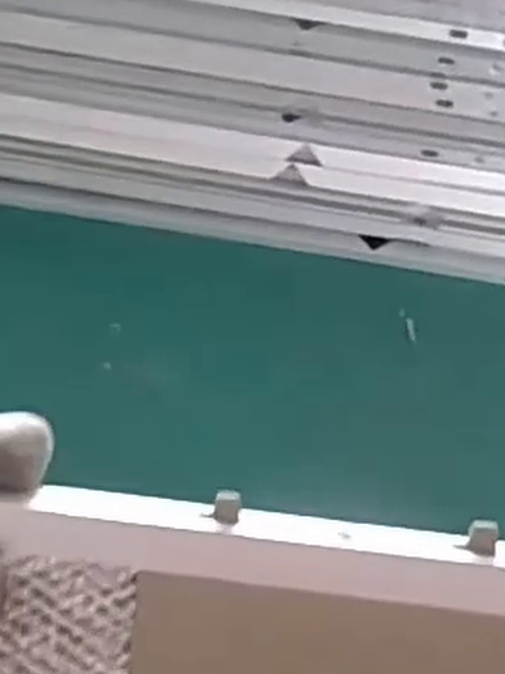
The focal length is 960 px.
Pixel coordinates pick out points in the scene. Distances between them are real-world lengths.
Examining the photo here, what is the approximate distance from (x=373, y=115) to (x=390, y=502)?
0.21 metres

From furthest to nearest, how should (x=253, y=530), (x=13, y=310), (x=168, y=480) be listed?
(x=13, y=310) > (x=168, y=480) > (x=253, y=530)

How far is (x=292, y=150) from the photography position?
0.53 meters

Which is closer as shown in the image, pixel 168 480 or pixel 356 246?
pixel 168 480

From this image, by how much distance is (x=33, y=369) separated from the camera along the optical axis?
51.2cm

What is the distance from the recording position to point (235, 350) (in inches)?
20.34

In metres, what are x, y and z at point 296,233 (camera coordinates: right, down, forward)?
(0.024, -0.058, 0.537)

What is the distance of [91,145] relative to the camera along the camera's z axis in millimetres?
530

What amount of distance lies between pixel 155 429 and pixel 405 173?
7.66 inches

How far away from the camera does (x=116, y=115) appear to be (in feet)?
1.72

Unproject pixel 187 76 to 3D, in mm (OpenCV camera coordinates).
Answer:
(-36, -144, 521)

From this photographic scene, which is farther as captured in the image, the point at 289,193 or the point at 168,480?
the point at 289,193

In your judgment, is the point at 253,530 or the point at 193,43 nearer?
the point at 253,530

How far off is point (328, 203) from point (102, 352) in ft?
0.49

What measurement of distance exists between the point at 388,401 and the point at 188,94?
0.648ft

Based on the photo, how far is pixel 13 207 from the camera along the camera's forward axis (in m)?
0.55

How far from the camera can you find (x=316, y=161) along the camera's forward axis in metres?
0.53

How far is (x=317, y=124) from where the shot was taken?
0.53 m

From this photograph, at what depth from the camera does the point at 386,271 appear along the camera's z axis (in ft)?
1.76

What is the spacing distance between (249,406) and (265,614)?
0.30 meters

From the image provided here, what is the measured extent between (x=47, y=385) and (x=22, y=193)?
0.402 ft

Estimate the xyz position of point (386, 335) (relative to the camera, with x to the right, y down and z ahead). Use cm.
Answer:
(7.1, -0.2, 52.5)

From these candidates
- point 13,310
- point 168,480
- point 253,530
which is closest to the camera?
point 253,530
